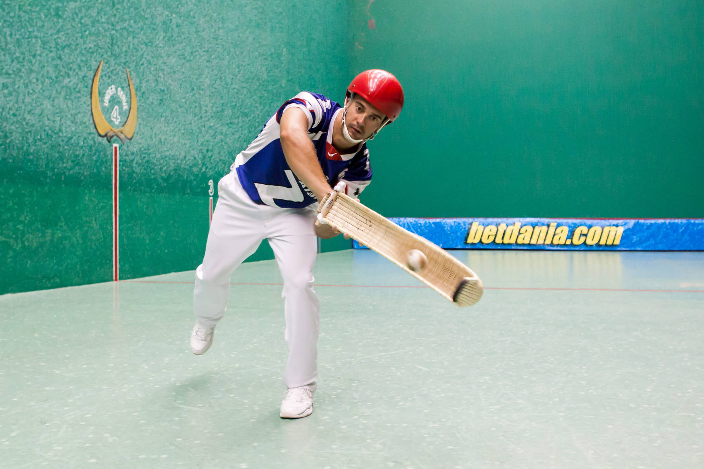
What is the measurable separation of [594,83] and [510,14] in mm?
1709

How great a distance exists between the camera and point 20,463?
48.3 inches

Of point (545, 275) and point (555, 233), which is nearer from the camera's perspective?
point (545, 275)

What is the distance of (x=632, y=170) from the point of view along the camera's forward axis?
9289 millimetres

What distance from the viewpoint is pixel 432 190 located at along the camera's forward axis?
9.82m

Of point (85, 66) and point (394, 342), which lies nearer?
point (394, 342)

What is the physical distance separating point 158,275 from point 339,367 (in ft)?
11.5

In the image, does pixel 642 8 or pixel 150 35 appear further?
pixel 642 8

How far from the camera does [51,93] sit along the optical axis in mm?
3992

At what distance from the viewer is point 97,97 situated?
14.4 feet

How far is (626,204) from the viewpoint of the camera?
9321 mm

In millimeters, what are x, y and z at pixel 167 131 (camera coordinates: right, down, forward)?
(-1570, -877, 5195)

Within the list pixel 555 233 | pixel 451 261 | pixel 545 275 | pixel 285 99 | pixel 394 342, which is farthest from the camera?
pixel 555 233

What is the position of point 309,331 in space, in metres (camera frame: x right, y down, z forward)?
(-0.11, 0.26, 1.64)

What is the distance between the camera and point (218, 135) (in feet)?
19.5

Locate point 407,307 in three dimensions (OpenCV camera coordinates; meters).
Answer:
(0.31, 0.41, 3.41)

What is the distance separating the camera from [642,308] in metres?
3.37

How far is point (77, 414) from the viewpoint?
1.55 m

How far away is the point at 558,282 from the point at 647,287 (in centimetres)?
65

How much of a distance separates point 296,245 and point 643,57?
9.30 meters

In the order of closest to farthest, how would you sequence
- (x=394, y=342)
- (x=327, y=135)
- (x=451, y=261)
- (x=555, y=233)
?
(x=451, y=261)
(x=327, y=135)
(x=394, y=342)
(x=555, y=233)

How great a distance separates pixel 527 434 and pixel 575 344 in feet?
3.66

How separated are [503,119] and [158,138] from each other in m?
6.10
